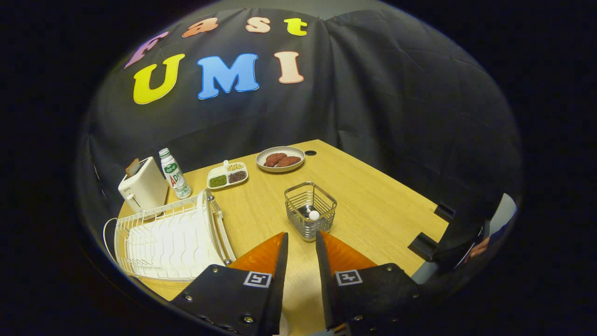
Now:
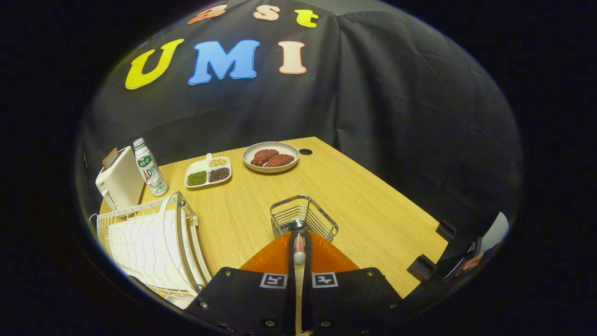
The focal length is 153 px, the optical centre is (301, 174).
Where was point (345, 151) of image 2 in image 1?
[347, 150]
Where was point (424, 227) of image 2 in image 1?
[422, 209]
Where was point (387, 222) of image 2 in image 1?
[384, 205]
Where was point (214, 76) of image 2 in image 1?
[221, 90]
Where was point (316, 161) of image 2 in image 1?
[321, 159]
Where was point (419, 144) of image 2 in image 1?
[414, 138]
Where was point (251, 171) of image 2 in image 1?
[264, 172]
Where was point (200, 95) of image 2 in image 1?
[211, 108]
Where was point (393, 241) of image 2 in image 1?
[390, 220]
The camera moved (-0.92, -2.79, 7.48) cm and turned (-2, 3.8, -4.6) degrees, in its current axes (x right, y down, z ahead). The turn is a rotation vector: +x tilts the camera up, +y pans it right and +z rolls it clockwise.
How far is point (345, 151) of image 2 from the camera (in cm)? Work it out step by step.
In image 1: (347, 150)
Lens distortion: small
Without the rotation = (347, 150) rotated by (2, -3.8, 4.6) degrees = (338, 148)
Shift in x = 338 − 345 = -7 px, too small to triangulate
Depth by eye ≈ 98.7 cm
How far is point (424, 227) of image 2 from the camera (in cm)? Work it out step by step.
In image 1: (422, 209)
Lens distortion: too large to triangulate
Depth by eye ≈ 25.1 cm
